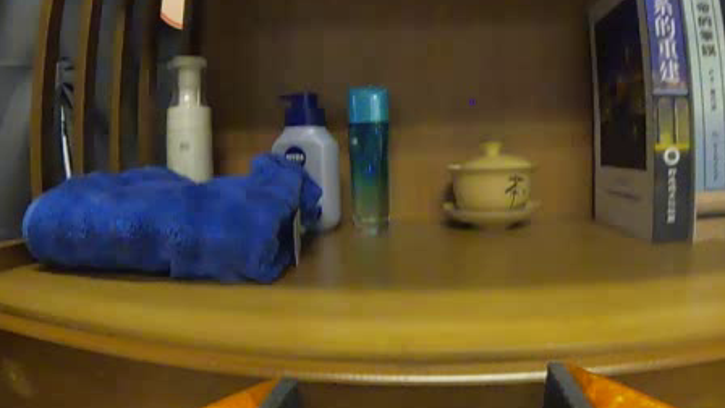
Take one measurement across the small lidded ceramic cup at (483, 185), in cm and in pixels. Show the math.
True span ≈ 7.8 cm
Edge pixels: (445, 185), (531, 185)
Span in the image = 531 − 445 = 86 px
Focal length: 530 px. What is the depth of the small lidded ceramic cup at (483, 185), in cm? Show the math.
Depth = focal length × true span / span in the image = 530 × 7.8 / 86 = 48.1 cm
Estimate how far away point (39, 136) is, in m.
0.301
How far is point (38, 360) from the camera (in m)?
0.177
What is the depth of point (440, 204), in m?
0.555
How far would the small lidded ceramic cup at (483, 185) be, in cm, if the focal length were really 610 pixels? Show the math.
Depth = focal length × true span / span in the image = 610 × 7.8 / 86 = 55.3 cm
